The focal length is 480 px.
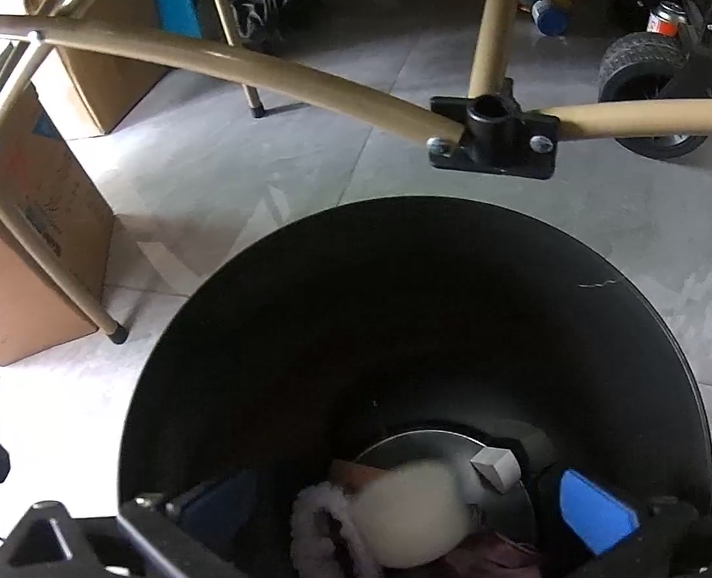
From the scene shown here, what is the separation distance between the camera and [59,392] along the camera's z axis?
51.6 centimetres

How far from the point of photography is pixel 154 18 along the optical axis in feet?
2.675

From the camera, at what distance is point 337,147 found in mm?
670

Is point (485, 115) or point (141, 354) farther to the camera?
point (141, 354)

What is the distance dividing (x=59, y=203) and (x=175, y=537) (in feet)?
1.921

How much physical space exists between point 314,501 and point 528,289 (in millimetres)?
212

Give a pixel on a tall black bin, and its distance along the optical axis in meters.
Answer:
(415,304), 0.255 meters

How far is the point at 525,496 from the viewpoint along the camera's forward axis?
1.193 feet

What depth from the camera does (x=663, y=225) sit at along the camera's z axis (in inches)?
20.21

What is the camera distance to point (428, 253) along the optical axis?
0.225 meters

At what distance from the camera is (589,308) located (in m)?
0.192

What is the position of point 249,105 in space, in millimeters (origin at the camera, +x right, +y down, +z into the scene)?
(-177, -302, 736)

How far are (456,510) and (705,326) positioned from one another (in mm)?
350

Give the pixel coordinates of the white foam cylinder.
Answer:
(415,521)

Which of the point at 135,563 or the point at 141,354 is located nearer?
the point at 135,563

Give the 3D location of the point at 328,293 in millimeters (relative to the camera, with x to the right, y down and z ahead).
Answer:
(-14, 2, 238)

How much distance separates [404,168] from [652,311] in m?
0.496

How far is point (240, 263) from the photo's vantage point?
0.662 ft

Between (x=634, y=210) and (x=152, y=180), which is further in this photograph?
(x=152, y=180)
